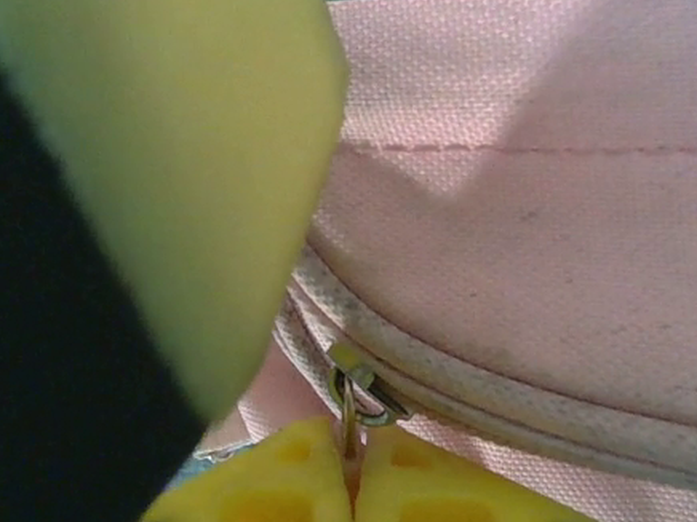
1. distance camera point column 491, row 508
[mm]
Point column 491, row 508 sits about 71 millimeters away.
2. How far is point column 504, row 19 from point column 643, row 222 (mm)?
roughly 28 millimeters
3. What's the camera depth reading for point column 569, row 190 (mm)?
Roughly 72 millimeters.
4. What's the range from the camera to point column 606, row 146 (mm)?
It's roughly 69 millimeters from the lens.
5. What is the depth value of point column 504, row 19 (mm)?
That's 67 millimeters.
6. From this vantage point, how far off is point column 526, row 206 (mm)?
Roughly 75 millimeters from the viewpoint.
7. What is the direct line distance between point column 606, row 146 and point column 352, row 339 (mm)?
Around 41 millimeters.
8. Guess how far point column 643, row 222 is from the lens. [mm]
70 millimeters, roughly.
